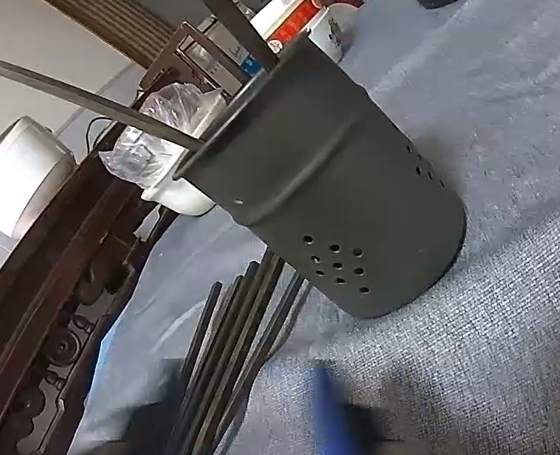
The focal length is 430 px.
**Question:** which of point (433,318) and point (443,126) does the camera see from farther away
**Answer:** Comparing how far point (433,318) and point (443,126) are from the camera, the farther is point (443,126).

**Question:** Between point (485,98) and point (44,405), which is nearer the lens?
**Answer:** Out of point (44,405) and point (485,98), closest to the camera is point (485,98).

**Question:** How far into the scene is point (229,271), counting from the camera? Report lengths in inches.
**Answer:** The camera is separated from point (229,271) by 14.4 in.

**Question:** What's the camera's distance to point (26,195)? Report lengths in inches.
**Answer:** Point (26,195) appears at a camera distance of 27.1 in.

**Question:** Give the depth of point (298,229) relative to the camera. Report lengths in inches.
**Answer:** The image puts point (298,229) at a depth of 6.1 in.

